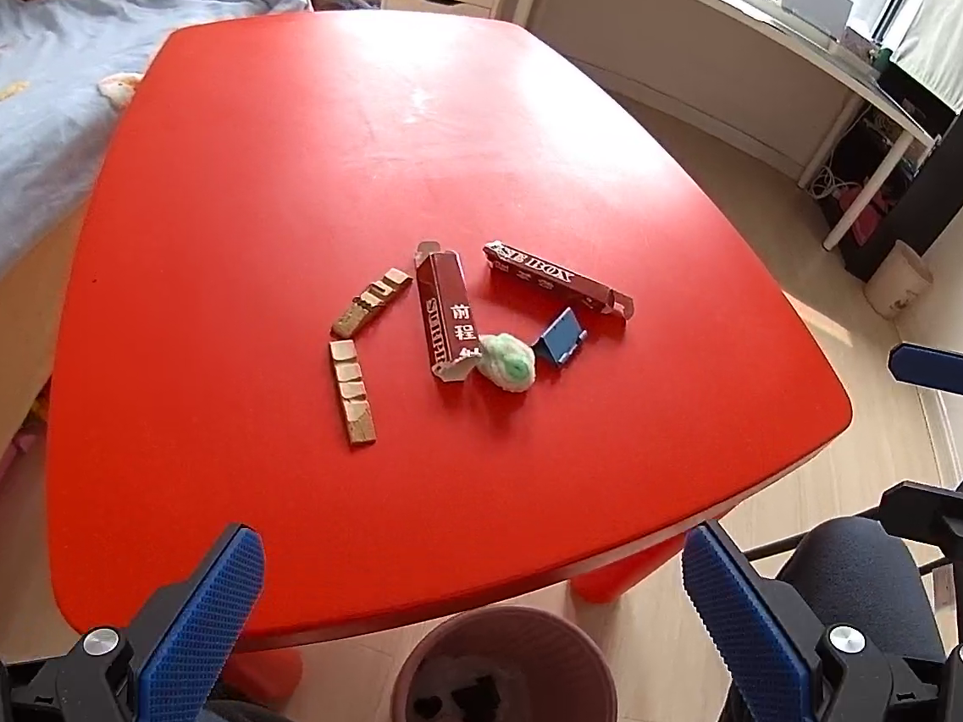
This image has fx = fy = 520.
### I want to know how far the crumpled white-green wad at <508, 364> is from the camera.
25.3 cm.

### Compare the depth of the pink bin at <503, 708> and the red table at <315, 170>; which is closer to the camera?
The red table.

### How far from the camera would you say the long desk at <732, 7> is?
99.8 cm.

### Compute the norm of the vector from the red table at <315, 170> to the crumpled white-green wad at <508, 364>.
21.4 cm.

